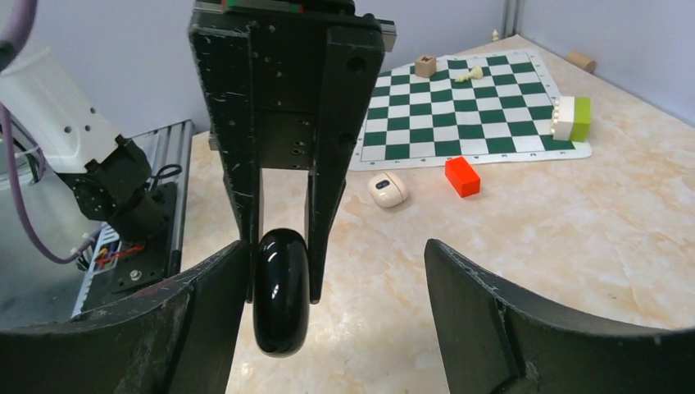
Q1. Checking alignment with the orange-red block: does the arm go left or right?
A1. right

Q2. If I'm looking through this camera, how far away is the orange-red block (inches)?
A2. 17.7

